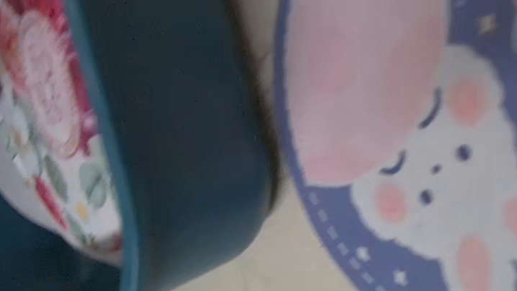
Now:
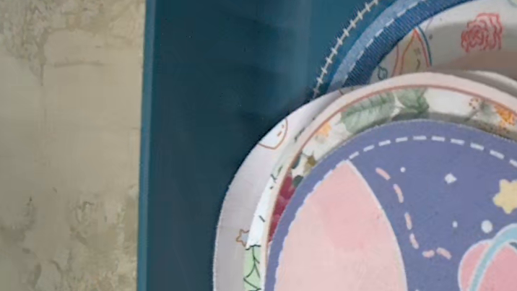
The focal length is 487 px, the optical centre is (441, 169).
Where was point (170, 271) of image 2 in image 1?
out of view
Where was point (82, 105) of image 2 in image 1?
out of view
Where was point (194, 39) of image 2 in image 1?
out of view
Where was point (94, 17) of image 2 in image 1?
out of view
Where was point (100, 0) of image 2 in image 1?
out of view
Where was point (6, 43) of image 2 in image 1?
out of view
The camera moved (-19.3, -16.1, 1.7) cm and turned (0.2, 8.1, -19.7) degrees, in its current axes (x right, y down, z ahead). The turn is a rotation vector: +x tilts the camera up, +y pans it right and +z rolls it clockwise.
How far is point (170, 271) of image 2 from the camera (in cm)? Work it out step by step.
In image 1: out of view, so can't triangulate
Depth ≈ 22.5 cm
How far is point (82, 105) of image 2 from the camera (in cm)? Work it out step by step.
In image 1: out of view, so can't triangulate
Depth ≈ 36.6 cm
